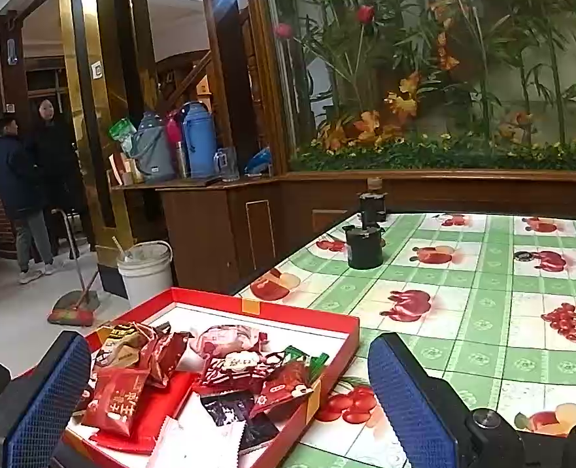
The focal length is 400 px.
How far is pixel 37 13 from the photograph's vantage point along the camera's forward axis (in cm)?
279.6

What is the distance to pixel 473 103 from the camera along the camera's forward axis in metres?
1.373

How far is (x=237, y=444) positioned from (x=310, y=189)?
4.897ft

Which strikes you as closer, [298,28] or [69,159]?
[298,28]

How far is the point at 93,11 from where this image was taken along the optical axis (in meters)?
1.891

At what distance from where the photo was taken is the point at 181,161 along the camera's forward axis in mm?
1956

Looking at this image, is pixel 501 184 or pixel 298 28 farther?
pixel 298 28

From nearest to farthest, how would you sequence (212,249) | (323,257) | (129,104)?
(323,257) → (212,249) → (129,104)

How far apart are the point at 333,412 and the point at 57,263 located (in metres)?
3.589

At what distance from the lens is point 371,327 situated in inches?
18.10

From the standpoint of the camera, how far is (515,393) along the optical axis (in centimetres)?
30.7

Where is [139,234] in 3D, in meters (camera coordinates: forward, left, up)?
(2.275, 0.877, -0.008)

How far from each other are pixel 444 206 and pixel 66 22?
2436 mm

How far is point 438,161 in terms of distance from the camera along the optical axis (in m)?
1.489

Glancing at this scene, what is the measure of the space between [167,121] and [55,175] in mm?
1667

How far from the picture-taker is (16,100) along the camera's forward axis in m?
3.028

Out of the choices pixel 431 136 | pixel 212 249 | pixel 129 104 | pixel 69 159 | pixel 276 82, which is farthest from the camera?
pixel 69 159

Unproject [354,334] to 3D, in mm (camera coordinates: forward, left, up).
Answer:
(394, -69, -100)

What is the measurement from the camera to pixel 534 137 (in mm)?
1294

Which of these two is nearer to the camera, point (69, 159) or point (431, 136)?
point (431, 136)

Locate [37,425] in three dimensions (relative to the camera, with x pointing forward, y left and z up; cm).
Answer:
(7.1, 5.5, -4.5)

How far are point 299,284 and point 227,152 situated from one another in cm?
132.0

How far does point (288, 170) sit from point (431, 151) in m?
0.630
